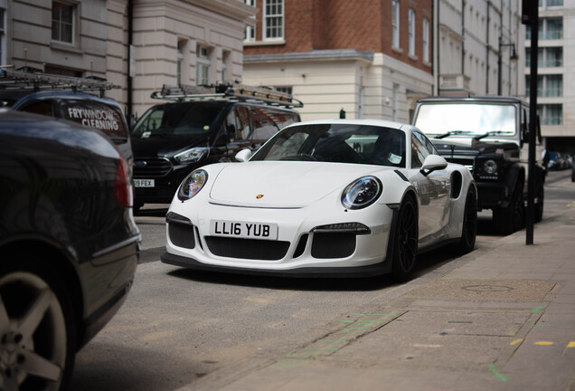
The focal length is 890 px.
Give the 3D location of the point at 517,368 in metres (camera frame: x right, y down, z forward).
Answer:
(1.09, 0.82, 4.21)

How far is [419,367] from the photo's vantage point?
14.2 feet

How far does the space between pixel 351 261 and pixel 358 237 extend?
0.19 m

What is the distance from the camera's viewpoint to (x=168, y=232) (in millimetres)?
7523

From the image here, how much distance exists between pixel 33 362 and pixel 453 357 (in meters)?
2.21

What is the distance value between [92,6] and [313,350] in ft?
69.6

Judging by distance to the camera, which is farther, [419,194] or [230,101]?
[230,101]

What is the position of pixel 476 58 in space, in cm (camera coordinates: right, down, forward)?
(1346, -974, 6322)

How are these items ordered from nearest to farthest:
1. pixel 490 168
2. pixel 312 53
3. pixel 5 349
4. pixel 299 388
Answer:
pixel 5 349 < pixel 299 388 < pixel 490 168 < pixel 312 53

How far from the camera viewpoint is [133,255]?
155 inches

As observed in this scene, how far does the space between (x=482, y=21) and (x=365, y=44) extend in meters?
27.2

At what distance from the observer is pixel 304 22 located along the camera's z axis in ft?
136

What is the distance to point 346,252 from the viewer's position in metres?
6.93

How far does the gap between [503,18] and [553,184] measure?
36595 millimetres

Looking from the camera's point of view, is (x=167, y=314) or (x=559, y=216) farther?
(x=559, y=216)

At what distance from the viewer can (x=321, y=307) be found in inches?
248

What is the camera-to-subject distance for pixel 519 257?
894cm

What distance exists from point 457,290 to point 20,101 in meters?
6.77

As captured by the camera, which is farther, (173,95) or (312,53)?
(312,53)

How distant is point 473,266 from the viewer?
817 centimetres

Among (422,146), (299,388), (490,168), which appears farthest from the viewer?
(490,168)

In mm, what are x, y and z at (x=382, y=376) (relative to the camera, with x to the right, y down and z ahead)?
(444, 841, 4145)

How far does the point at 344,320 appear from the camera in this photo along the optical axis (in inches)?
221
